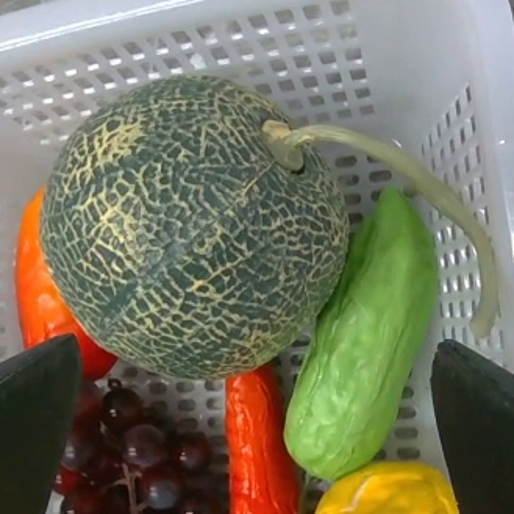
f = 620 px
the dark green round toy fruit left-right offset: left: 2 cm
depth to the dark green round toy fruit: 19 cm
